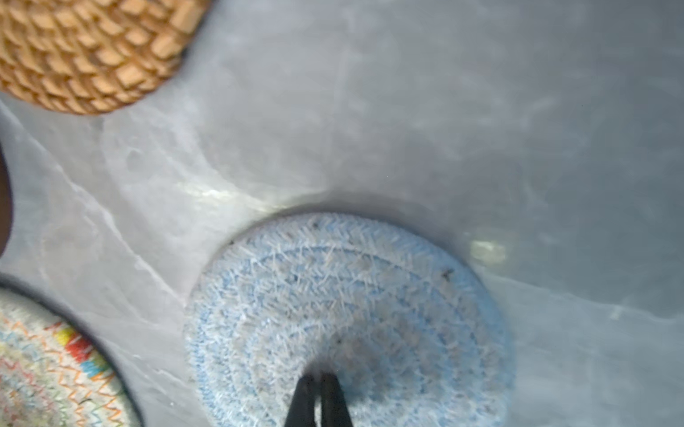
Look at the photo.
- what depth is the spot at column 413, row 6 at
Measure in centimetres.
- About 6.5 cm
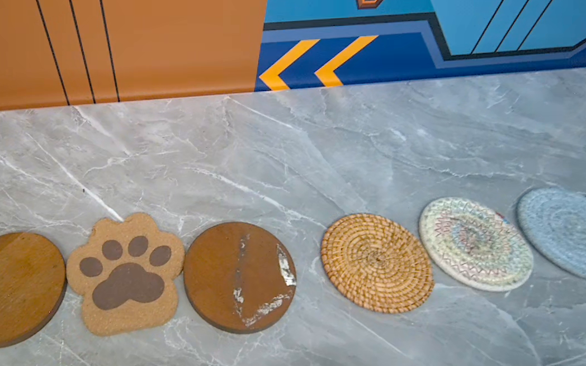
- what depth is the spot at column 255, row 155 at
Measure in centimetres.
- About 47.6 cm
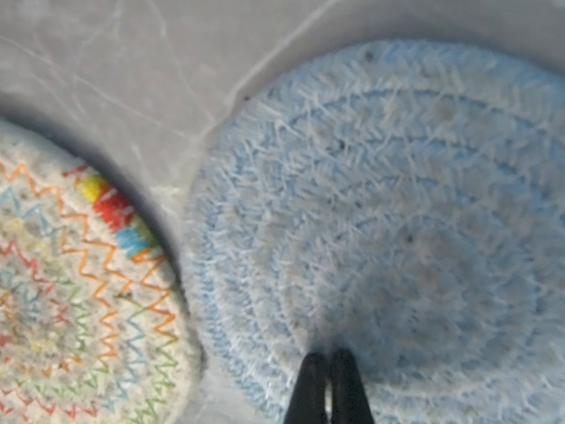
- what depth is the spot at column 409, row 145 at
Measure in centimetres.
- About 7.2 cm
